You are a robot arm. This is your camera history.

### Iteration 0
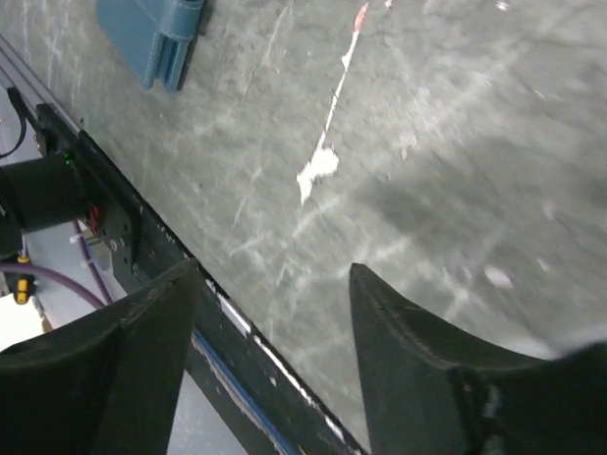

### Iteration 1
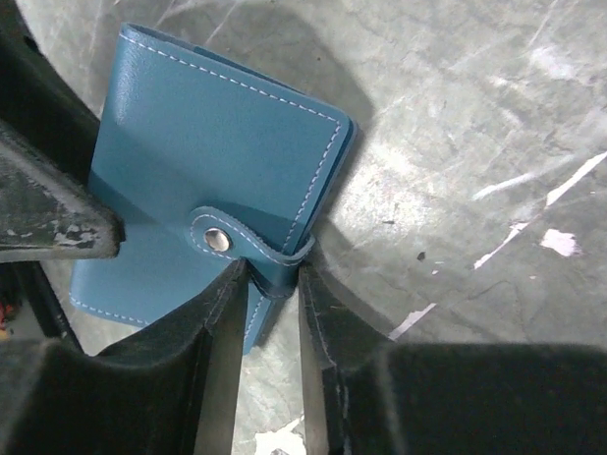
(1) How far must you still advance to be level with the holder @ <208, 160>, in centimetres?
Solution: 2.0 cm.
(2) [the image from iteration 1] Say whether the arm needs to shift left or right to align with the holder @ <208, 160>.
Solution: It's left for the holder @ <208, 160>.
